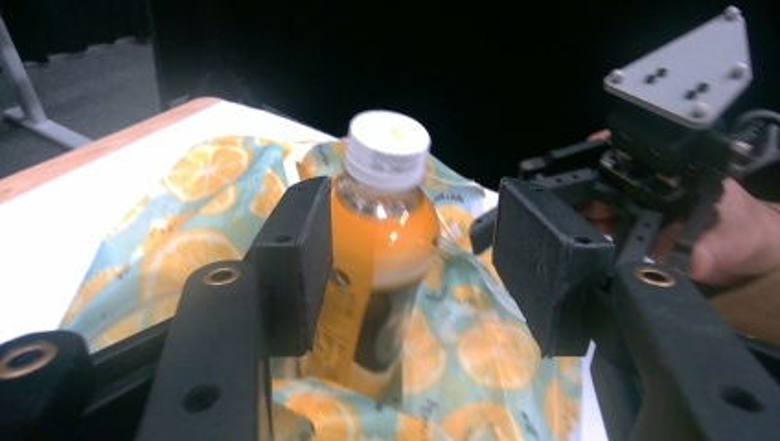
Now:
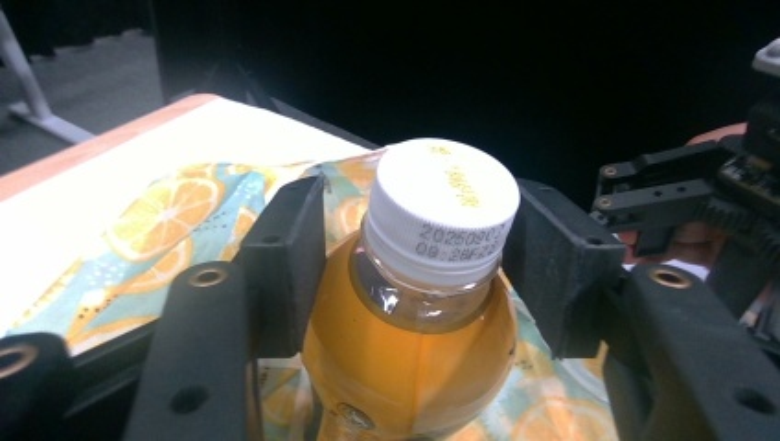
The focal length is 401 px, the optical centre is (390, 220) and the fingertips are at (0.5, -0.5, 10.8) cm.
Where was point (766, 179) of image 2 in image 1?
[629, 167]
